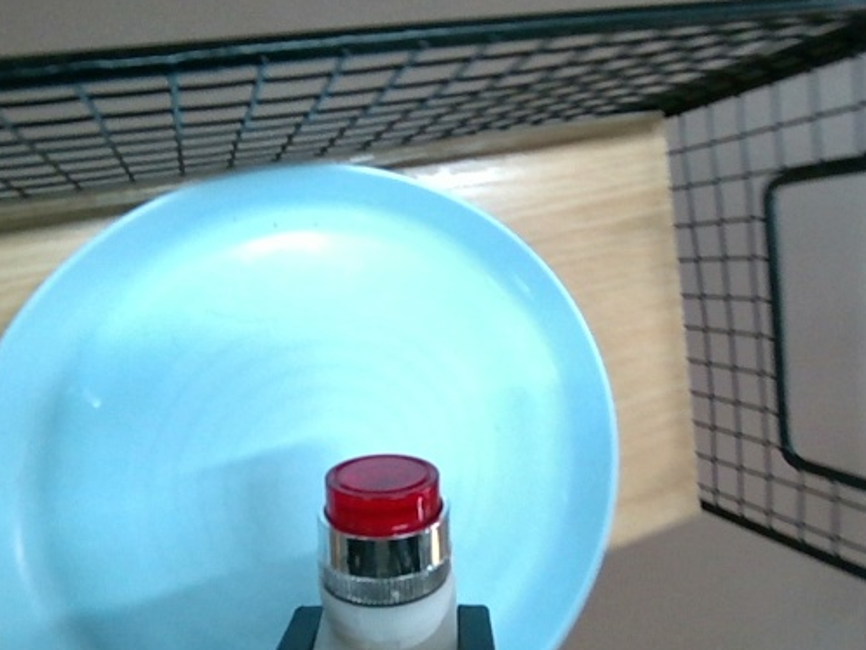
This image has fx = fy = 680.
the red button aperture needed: 2.3 centimetres.
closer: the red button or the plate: The red button.
